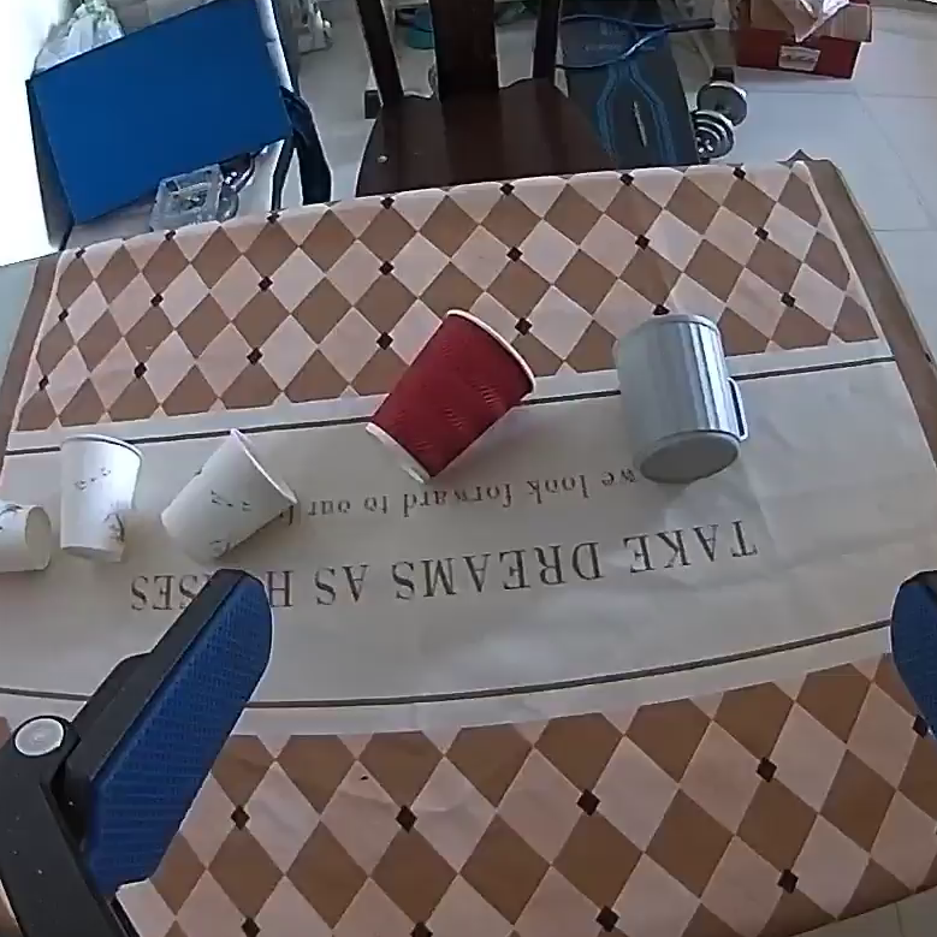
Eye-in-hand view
> Someone faces the lens and wants the grey mug. Starting from the red cup located at (463, 379), which way should they reach, their right or left?
Left.
> From the camera's view, which side of the grey mug should you push, left or right, to slide it away from the red cup located at (463, 379)?
Left.
